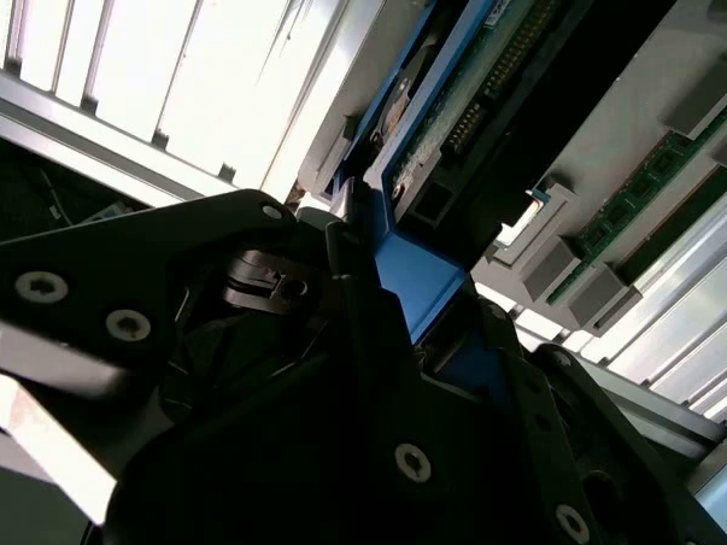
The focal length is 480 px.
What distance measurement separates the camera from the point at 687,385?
34.1cm

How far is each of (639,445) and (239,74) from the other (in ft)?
0.759

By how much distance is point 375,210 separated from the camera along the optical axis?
0.138 m

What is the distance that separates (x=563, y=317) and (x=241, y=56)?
0.243 m

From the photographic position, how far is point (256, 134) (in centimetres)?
25.7

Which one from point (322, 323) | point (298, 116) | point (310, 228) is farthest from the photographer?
point (298, 116)

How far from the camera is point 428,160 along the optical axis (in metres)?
0.122

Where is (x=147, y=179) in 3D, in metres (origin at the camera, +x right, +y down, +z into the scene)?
(-0.124, -0.054, 0.271)

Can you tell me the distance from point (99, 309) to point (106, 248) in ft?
0.047

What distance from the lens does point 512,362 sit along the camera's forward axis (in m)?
0.101

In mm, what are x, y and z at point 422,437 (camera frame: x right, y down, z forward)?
(9, 24, 70)

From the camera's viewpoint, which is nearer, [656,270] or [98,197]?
[656,270]

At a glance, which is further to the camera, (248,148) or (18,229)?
(18,229)

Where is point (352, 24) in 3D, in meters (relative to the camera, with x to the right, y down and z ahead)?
(-0.005, -0.120, 0.229)

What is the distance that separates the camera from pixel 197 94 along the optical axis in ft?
0.810

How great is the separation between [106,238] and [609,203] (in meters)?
0.258

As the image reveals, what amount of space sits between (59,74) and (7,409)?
0.241 meters

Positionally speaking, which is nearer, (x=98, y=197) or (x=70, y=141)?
(x=70, y=141)

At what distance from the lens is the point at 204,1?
0.736ft

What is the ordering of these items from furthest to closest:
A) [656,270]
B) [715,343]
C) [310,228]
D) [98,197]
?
[98,197] > [715,343] > [656,270] > [310,228]

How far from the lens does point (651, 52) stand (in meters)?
0.226

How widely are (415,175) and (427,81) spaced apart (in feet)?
0.152

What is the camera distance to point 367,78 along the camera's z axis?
0.784 ft
